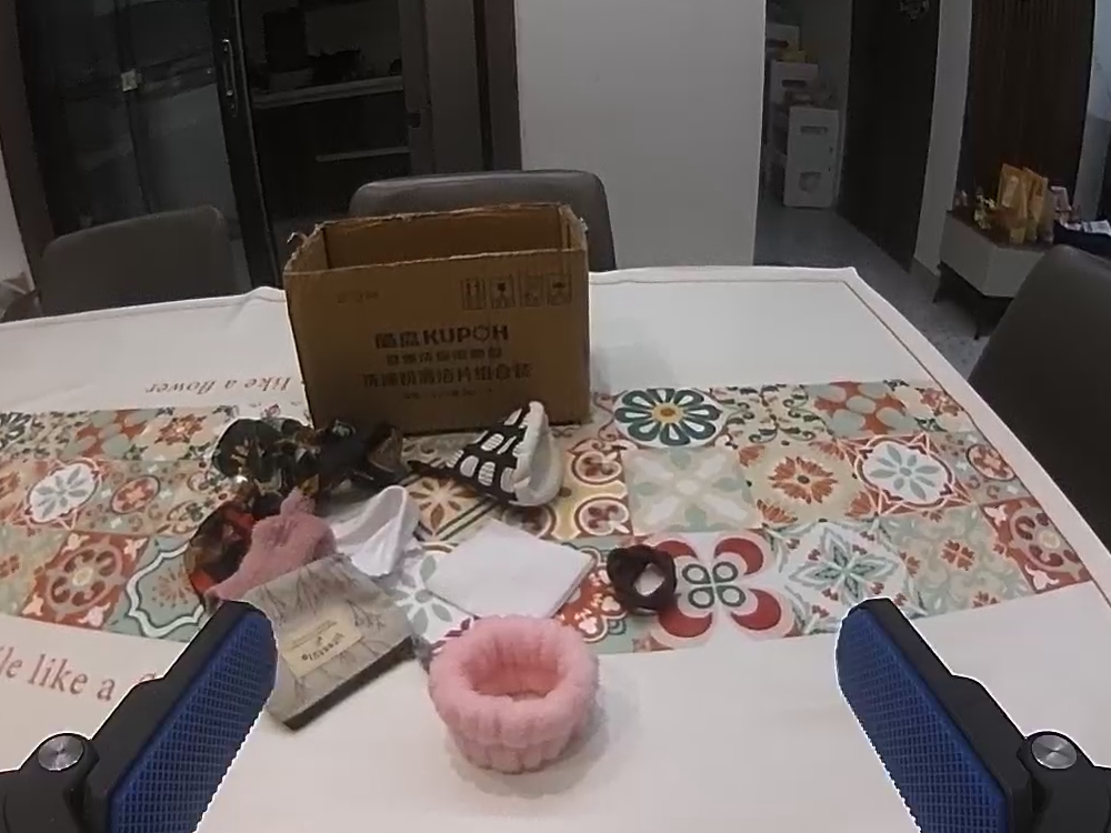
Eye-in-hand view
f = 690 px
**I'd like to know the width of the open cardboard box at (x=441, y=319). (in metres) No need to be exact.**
0.23m

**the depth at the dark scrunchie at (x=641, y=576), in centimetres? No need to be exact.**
42cm

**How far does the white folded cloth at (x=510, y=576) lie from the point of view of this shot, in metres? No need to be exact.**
0.42m

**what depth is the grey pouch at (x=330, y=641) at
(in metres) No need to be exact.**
0.36m

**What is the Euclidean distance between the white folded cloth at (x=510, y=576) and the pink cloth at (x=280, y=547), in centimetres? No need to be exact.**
15cm

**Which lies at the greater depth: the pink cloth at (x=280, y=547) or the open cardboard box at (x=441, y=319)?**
the open cardboard box

